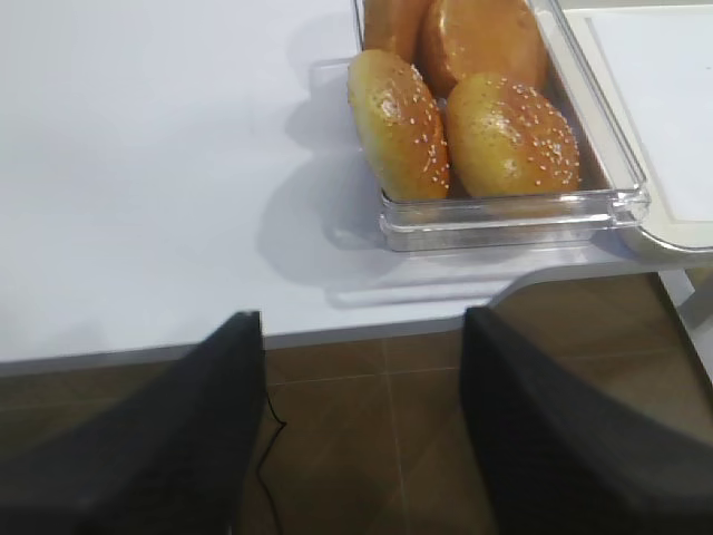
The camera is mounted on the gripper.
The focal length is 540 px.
Is it the case that point (622, 65) lies farther from the camera than point (60, 305)? (yes/no)
Yes
